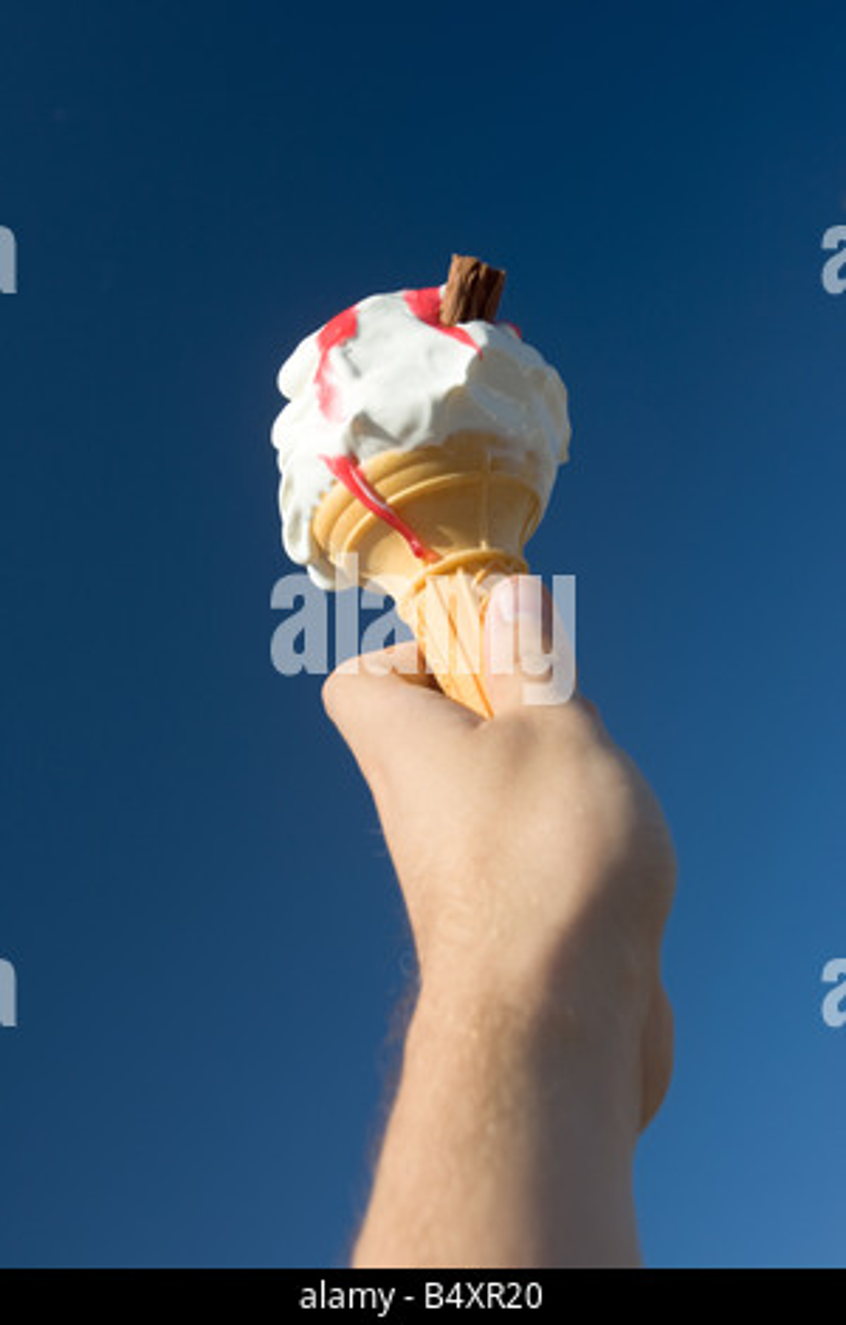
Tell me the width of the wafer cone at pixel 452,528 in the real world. 5.7 cm
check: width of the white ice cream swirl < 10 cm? yes
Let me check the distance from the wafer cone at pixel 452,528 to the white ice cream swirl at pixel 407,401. 3.7 cm
